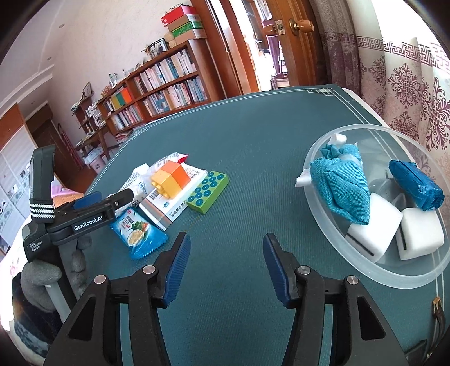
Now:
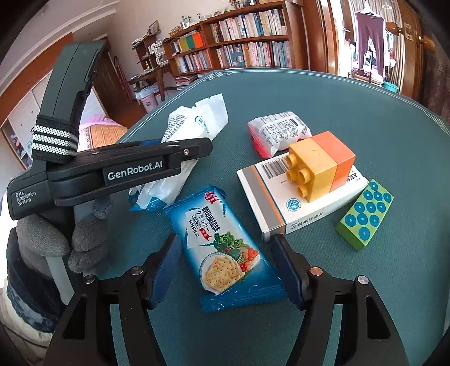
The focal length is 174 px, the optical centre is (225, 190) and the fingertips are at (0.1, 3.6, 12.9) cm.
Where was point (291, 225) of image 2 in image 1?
[169, 214]
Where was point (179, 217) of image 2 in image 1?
[116, 225]
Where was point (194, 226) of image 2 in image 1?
[123, 225]
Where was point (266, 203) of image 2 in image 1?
[154, 209]
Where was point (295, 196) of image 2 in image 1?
[166, 200]
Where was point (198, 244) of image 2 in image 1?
[125, 231]
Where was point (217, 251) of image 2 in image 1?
[133, 230]
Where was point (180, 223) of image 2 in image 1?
[117, 227]
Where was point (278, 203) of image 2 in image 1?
[159, 207]
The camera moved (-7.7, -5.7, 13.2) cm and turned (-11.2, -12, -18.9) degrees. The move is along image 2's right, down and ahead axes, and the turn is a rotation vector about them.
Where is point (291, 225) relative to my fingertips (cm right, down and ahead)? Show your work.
Match in image 1: (169, 214)
Lens distortion: too large to triangulate
Estimated depth ≈ 11.0 cm
Right of the camera ≈ 4.5 cm
Down from the camera ≈ 2.3 cm
From the fingertips = (right, down, depth) - fingertips = (4.5, 2.3, 11.0) - (0.1, 3.6, 12.9) = (4.4, -1.3, -1.9) cm
Between the fingers? maybe
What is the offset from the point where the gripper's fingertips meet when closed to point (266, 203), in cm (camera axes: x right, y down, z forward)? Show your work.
Match in image 1: (154, 209)
Lens distortion: too large to triangulate
Estimated depth ≈ 11.9 cm
Right of the camera = (x - centre x) · depth / focal length = (266 - 225) · 11.9 / 174 = 2.8 cm
Down from the camera = (y - centre y) · depth / focal length = (203 - 190) · 11.9 / 174 = 0.9 cm
From the fingertips = (right, down, depth) - fingertips = (2.8, 0.9, 11.9) - (0.1, 3.6, 12.9) = (2.7, -2.7, -1.0) cm
Between the fingers? no
